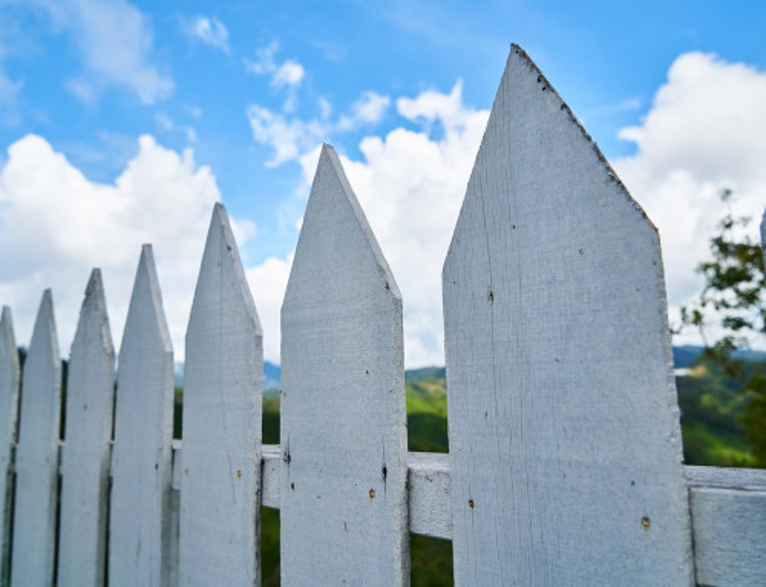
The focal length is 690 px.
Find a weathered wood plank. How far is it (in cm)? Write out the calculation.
Location: (429, 495)
Opposite edges: (426, 452), (432, 537)
Size in the image = sqrt((432 - 426)^2 + (537 - 452)^2) = 85 px
Real size ≈ 6.5 cm
Depth = focal length * real size / size in the image = 690 * 6.5 / 85 = 52.8 cm
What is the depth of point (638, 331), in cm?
44.3
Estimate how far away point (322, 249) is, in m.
0.624
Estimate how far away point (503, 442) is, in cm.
49.3
